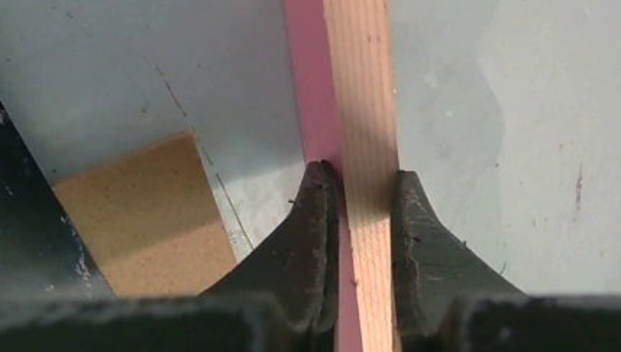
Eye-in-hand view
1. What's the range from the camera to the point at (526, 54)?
17.8cm
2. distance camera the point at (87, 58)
12.2cm
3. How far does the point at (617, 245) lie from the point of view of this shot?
24.5cm
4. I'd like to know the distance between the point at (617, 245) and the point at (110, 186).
20.3cm
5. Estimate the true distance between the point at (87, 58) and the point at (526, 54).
12.2cm
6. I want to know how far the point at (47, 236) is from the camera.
12.9cm
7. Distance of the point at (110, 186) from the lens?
13.1cm
